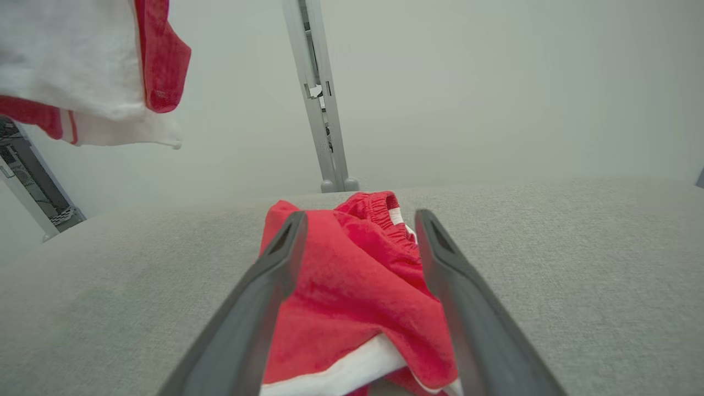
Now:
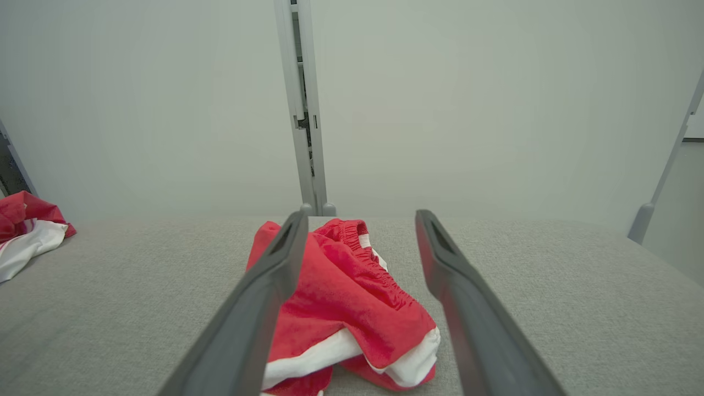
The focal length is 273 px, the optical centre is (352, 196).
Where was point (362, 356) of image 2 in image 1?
[408, 371]
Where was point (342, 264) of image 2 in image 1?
[372, 248]
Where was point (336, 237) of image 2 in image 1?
[362, 214]
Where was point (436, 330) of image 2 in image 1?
hidden
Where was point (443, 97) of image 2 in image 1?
[473, 43]
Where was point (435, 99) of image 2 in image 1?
[463, 47]
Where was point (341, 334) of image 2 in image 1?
[377, 342]
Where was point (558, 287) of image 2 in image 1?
[646, 259]
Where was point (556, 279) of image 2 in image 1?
[640, 249]
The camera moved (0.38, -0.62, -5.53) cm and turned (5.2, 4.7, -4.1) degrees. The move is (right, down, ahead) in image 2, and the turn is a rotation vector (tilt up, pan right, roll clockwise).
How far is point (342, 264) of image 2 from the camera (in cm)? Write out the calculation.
In image 1: (372, 248)
Lens distortion: small
Without the rotation = (372, 248) rotated by (-5.2, -4.7, 4.1) degrees = (345, 275)
Parallax in y = 275 − 264 = 11 px
Pixels from centre = 275 − 196 = 79 px
Depth = (focal length × move down − pixels from centre × move ahead) ÷ parallax = (273 × (-0.62) − 79 × (-5.53)) ÷ 11 = (-169.26 − (-436.87)) ÷ 11 = 267.61 ÷ 11 = 24.3 cm
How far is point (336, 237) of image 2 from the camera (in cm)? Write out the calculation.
In image 1: (362, 214)
Lens distortion: small
Without the rotation = (362, 214) rotated by (-5.2, -4.7, 4.1) degrees = (337, 239)
Parallax in y = 239 − 237 = 2 px, too small to triangulate
Depth ≈ 28.9 cm
